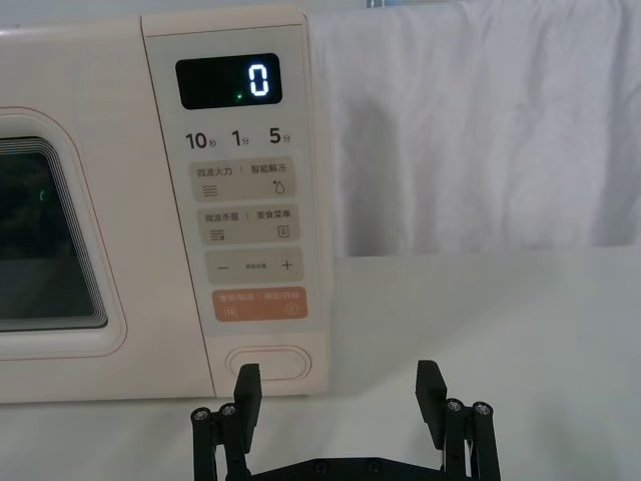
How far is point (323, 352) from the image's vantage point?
0.865 feet

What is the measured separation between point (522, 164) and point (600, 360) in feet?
1.06

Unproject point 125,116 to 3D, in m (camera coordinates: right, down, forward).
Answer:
(-0.103, -0.067, 0.208)

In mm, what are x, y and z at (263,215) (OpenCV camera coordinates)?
(-32, -15, 227)

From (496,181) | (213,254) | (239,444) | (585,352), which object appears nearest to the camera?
(239,444)

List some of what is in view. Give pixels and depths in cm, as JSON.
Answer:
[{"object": "orange key", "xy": [260, 303], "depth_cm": 24.8}, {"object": "button", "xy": [266, 363], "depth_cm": 26.6}]

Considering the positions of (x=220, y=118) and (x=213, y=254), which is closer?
(x=220, y=118)

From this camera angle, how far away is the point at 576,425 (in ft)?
0.84

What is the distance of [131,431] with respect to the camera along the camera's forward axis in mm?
271

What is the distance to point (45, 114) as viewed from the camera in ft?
0.69

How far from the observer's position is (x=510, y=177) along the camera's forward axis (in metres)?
0.56

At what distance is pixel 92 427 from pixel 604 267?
529mm

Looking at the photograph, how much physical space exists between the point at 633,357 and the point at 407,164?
0.34 metres

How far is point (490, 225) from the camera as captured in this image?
0.59 meters

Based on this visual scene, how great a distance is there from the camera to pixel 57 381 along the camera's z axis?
0.914 feet

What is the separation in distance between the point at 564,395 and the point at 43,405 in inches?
15.27

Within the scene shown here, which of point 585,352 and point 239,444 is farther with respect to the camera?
point 585,352

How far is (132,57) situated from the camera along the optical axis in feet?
0.65
